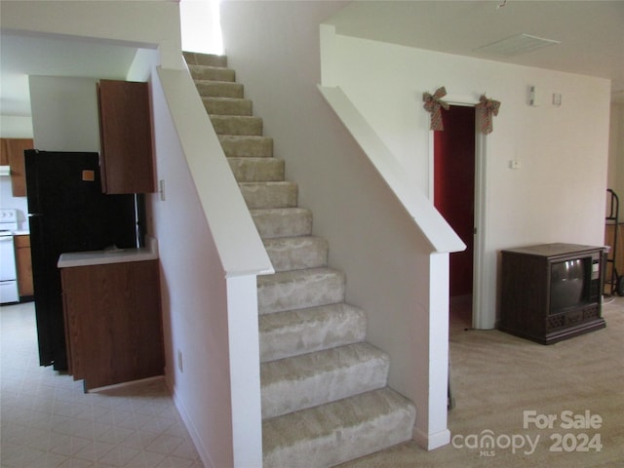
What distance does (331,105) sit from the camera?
98.5 inches

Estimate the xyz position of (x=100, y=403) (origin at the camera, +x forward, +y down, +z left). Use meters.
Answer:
(2.73, 1.11, 1.38)

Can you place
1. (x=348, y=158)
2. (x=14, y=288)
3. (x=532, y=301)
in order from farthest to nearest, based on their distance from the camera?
(x=14, y=288) > (x=532, y=301) > (x=348, y=158)

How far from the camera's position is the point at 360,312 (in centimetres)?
241

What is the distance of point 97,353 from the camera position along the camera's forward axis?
2.86 m

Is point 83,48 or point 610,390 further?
point 83,48

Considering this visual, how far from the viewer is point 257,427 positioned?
1.65 meters

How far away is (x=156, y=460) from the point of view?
2.10 meters

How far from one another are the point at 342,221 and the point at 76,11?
196cm

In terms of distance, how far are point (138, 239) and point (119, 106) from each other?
3.85ft

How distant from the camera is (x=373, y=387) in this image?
225 cm

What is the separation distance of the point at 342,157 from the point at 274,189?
2.33ft

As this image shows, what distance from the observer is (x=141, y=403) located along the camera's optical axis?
271cm

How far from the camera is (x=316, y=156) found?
2801 mm

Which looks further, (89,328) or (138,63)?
(138,63)

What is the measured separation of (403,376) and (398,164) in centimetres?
112

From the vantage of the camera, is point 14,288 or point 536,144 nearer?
point 536,144

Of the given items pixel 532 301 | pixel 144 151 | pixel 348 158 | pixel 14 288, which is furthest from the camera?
pixel 14 288

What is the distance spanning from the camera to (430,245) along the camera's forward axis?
6.23 ft

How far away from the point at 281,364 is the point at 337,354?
0.32 meters

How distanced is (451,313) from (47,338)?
3.64m

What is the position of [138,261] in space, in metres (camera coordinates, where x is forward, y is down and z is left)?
(2.92, 0.19, 1.21)

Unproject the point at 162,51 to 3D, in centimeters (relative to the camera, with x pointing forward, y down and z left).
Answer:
(262, -114, 94)
